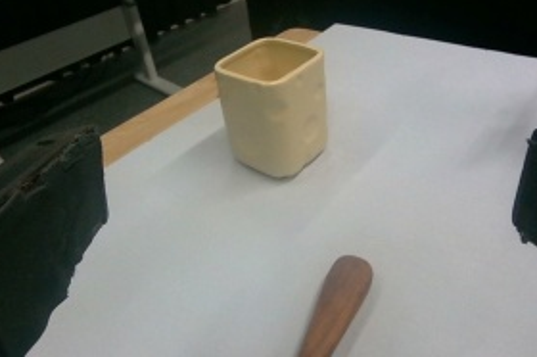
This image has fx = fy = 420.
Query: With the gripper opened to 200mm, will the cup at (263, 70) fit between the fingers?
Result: yep
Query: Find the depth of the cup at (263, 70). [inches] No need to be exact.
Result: 17in
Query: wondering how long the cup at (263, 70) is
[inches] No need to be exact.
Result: 5in
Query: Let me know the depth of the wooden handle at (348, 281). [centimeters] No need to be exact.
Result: 29cm
